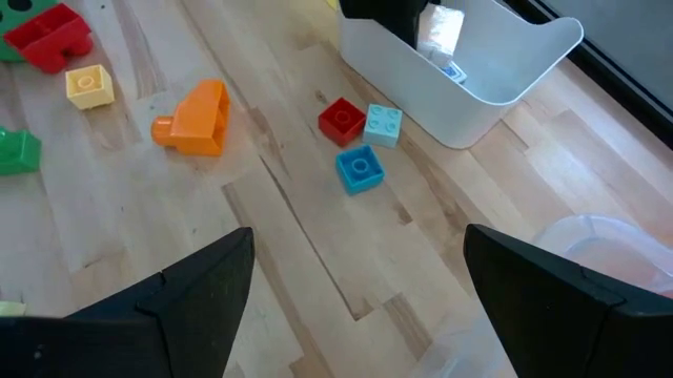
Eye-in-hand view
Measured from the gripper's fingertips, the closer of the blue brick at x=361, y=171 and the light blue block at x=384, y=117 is the blue brick.
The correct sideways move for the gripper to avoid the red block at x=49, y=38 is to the right.
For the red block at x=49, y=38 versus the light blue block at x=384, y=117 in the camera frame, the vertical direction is up.
